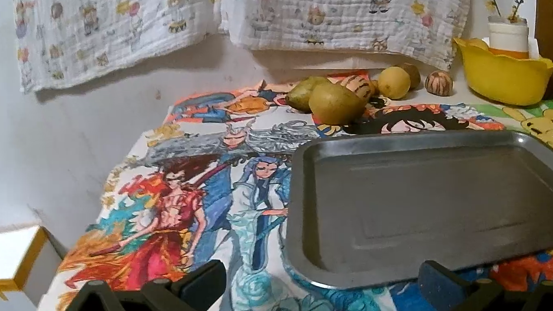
To set a block down between the white jar and the brown fruit near (334,104) in the image, which side of the white jar should it go on, left or right?
[A] left
[B] right
Answer: [A]
If you rotated the image a full 360 degrees, which side of the yellow round fruit near (392,80) would the white jar be on, right or left?
[A] left
[B] right
Answer: [B]
If you cut the photo in half but wanted to keep the yellow round fruit near (392,80), which half would you keep, right or left?
[A] right
[B] left
Answer: [A]
